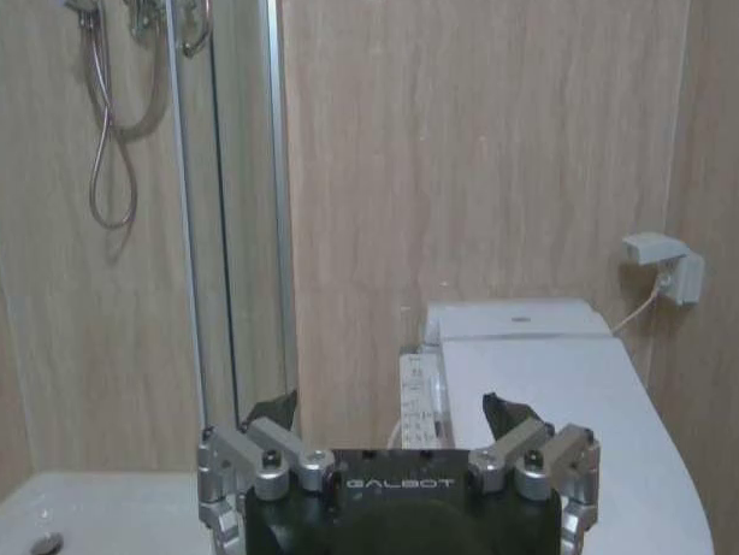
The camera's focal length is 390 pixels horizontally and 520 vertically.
Judging from the image, how far is the surface at (508, 122) from the surface at (516, 90)? Reply in plain English.
The Euclidean distance from the surface at (508, 122) to the surface at (516, 90) measures 65 mm.
Camera distance of the surface at (356, 175)? Reply in plain English.
As far as I can tell, the surface at (356, 175) is 1118 mm from the camera.
What's the difference between how far the surface at (6, 198) is and how far the surface at (639, 400) is from the camera? Reply in plain English.
The surface at (6, 198) is more remote from the camera than the surface at (639, 400) by 466 mm.
How far away from the viewer does the surface at (516, 90) sit? Reply in plain English.
The surface at (516, 90) sits 1065 mm from the camera.
Between the surface at (323, 330) and the surface at (356, 175), what's the distance? Reply in plain English.
The real-world distance between the surface at (323, 330) and the surface at (356, 175) is approximately 357 mm.
How far does the surface at (16, 34) lie from the point of view of this shot? Reply in plain English.
The surface at (16, 34) sits 1140 mm from the camera.
The surface at (323, 330) is how far from the camera? Reply in plain English.
The surface at (323, 330) has a depth from the camera of 1163 mm.
